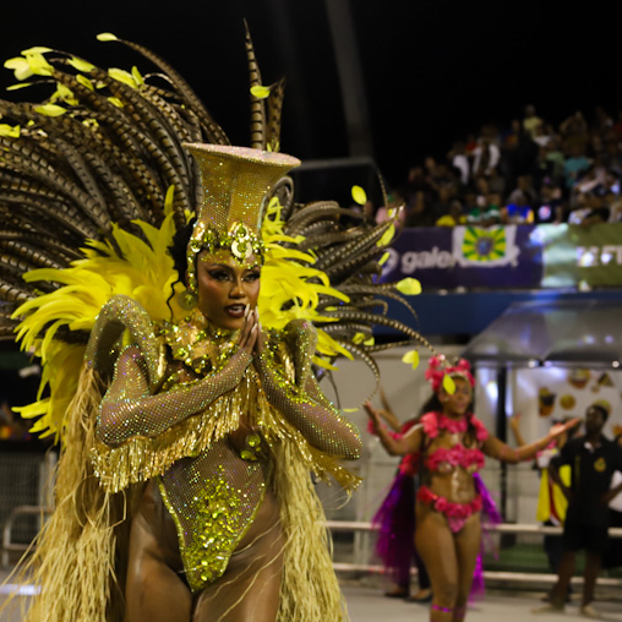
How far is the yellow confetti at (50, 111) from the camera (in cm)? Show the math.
Opposite edges: (34, 109), (66, 111)
Physical size ≈ 9.5 cm
Size in the image = √((66 − 34)² + (111 − 109)²) = 32 px
Focal length ≈ 1060 px
Depth = focal length × physical size ÷ size in the image = 1060 × 9.5 ÷ 32 = 314.7 cm
